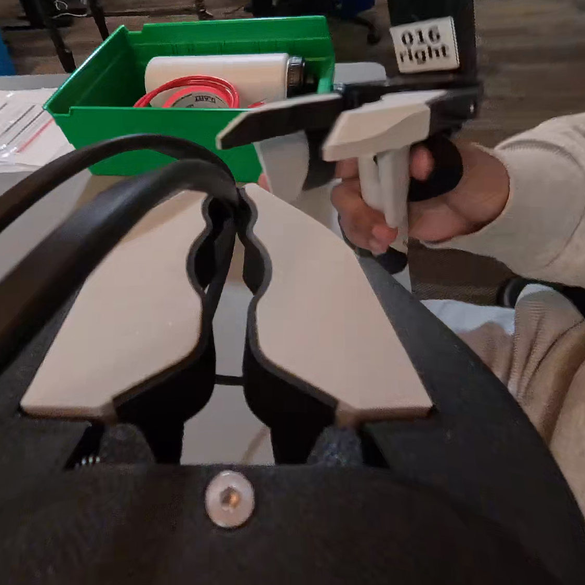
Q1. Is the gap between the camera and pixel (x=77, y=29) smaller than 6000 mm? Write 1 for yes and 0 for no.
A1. 1

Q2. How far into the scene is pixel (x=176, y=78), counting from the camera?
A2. 477 mm

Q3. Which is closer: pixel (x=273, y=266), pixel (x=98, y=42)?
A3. pixel (x=273, y=266)

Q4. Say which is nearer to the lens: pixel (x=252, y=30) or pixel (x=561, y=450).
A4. pixel (x=561, y=450)

